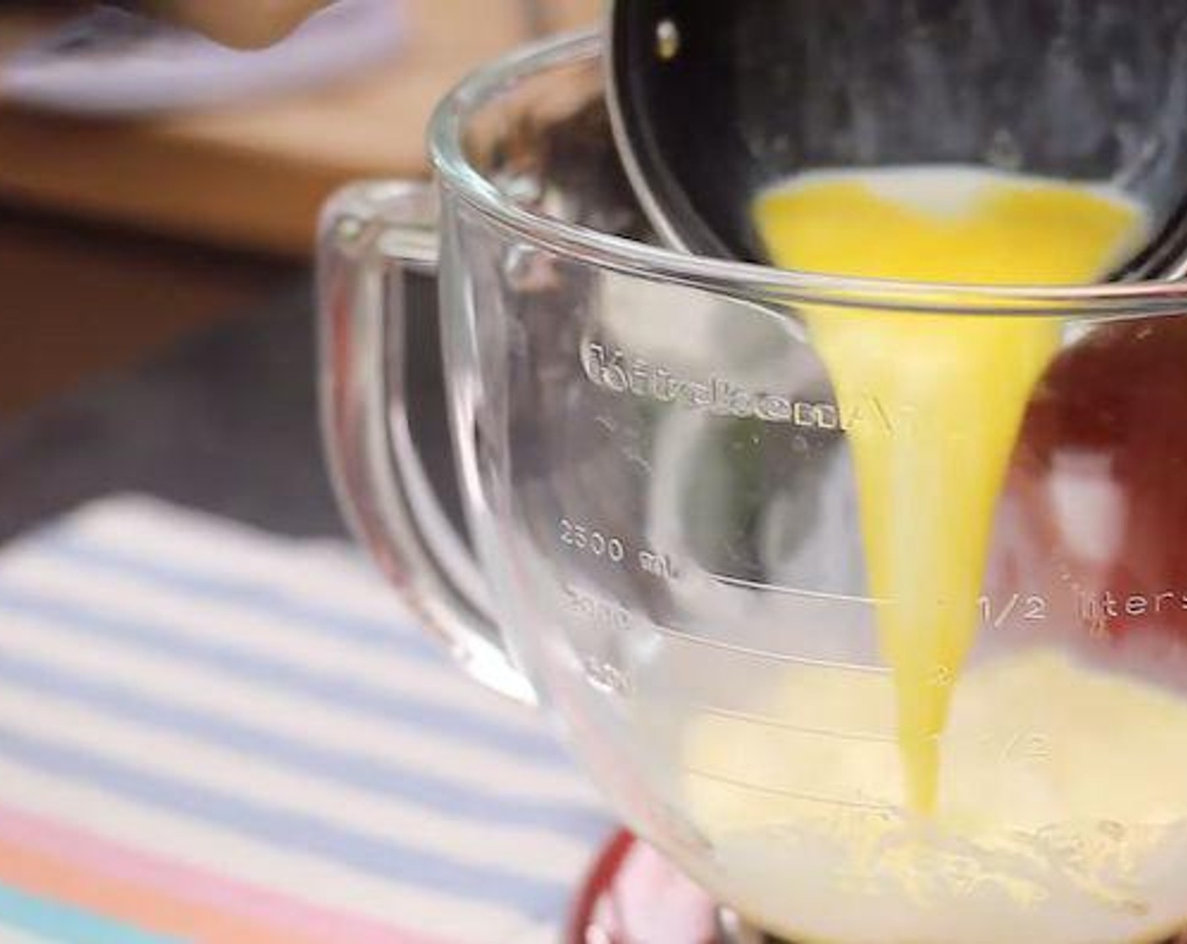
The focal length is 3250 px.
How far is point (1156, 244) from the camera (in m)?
0.700
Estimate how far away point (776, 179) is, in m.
0.730
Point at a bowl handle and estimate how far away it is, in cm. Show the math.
Location: (378, 415)
Opposite edges: (346, 188), (485, 683)
Size in the image = √((485 - 346)² + (683 - 188)²) = 514 px
Real size ≈ 12.0 cm
Distance from the camera = focal length × real size / size in the image = 3250 × 12.0 / 514 = 75.9 cm
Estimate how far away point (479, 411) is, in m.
0.692
